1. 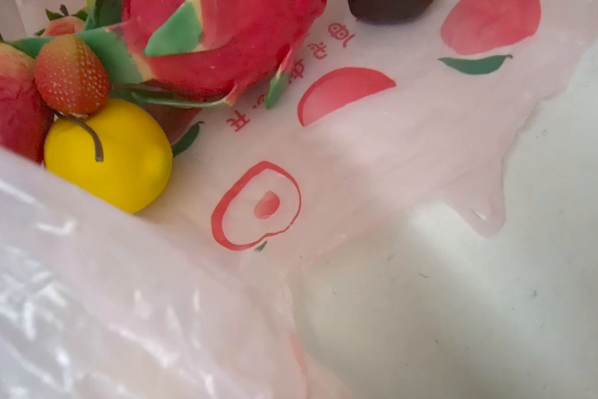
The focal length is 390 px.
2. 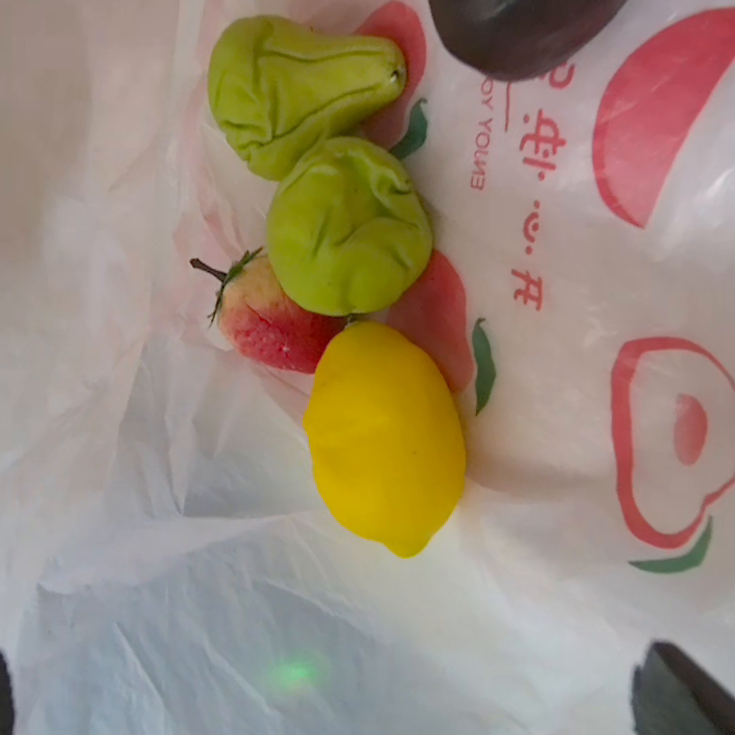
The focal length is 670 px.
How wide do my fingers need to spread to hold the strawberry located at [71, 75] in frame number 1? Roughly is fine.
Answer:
3 centimetres
